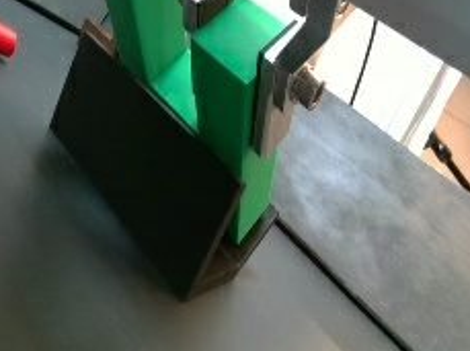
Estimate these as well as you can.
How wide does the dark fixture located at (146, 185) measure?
52 millimeters.
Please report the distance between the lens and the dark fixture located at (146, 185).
158 millimeters.
